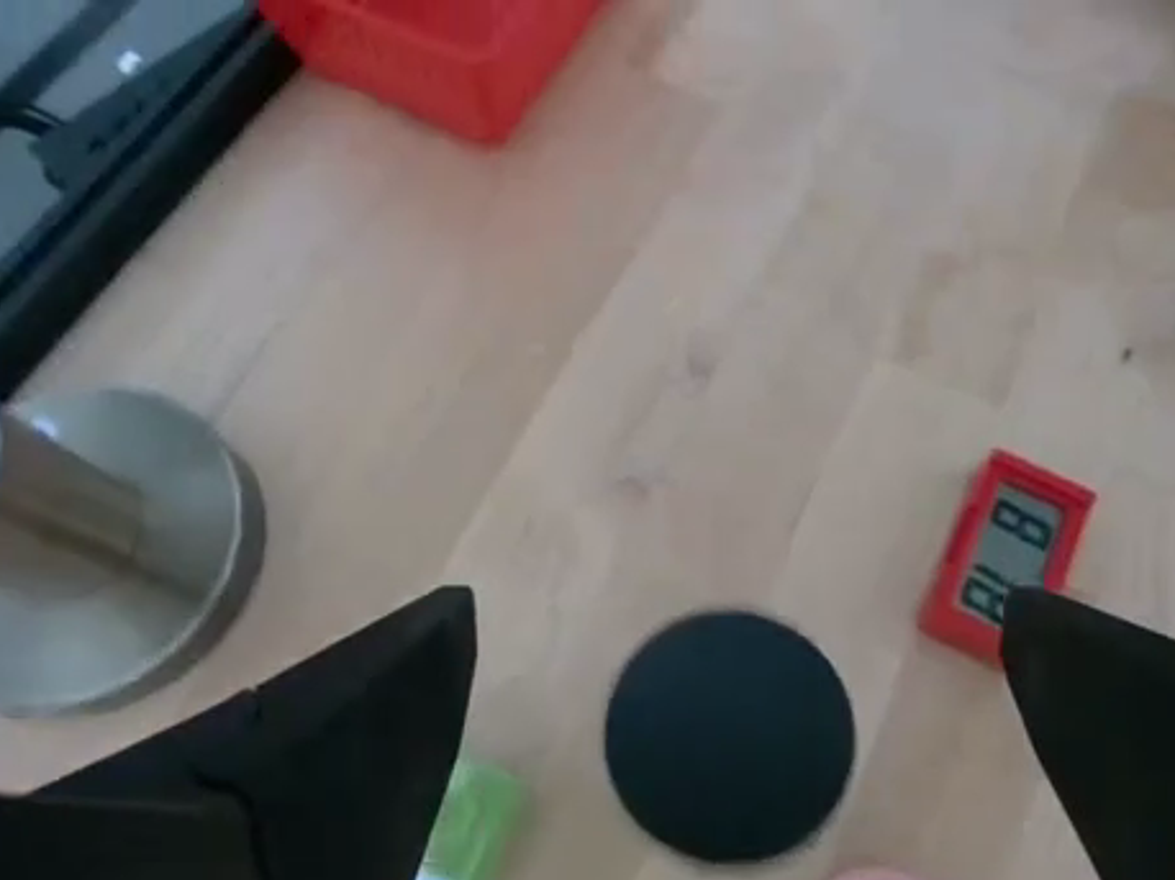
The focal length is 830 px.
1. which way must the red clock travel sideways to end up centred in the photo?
Left
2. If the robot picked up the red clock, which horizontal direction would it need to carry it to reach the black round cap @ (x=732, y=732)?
Left
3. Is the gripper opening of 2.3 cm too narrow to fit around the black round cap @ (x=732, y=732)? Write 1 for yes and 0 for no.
1
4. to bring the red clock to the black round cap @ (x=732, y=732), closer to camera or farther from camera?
Closer
